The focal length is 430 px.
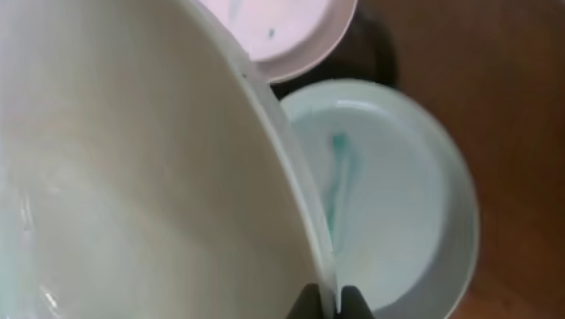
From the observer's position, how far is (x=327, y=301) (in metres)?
0.085

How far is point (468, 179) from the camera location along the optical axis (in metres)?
0.379

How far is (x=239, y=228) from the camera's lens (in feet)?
0.363

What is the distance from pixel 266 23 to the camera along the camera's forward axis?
305mm

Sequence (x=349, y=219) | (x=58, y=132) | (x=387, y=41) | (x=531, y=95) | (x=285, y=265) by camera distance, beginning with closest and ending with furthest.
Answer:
(x=285, y=265), (x=58, y=132), (x=349, y=219), (x=387, y=41), (x=531, y=95)

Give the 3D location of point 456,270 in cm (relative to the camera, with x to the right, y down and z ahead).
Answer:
(14.9, 9.6, 35.4)

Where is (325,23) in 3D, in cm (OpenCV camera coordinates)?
(3.2, -10.0, 30.9)

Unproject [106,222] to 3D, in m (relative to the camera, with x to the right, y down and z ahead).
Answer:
(-0.050, 0.018, 0.129)

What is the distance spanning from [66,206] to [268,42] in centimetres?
20.4

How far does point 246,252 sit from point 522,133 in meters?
0.436

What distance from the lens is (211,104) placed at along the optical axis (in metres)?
0.107

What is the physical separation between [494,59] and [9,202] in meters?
0.453

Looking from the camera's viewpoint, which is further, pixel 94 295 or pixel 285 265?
pixel 94 295

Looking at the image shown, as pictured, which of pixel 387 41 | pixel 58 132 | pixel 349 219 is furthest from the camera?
pixel 387 41

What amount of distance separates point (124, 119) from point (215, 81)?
0.031 meters

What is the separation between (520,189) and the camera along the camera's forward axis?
1.409 ft

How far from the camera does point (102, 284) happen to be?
5.25 inches

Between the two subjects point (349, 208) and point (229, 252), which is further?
point (349, 208)

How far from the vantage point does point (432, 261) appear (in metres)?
0.353

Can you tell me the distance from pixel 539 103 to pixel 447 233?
0.231 meters

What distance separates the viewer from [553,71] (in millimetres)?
496

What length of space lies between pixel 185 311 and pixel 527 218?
16.51 inches
